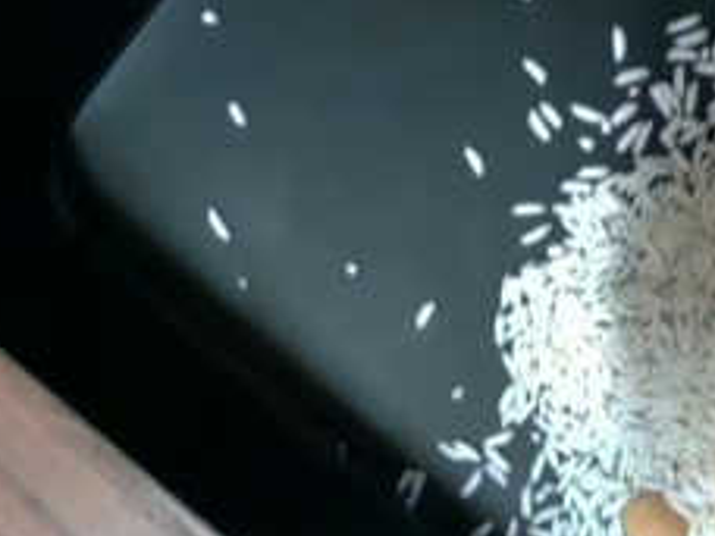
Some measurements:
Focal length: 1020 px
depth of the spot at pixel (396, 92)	21 centimeters.
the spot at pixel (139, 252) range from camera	22 centimeters.
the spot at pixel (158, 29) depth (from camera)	22 centimeters.
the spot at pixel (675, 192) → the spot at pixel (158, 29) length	11 centimeters.
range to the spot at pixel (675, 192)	19 centimeters.
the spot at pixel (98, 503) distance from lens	23 centimeters.
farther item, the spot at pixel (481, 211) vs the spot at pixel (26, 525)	The spot at pixel (26, 525).
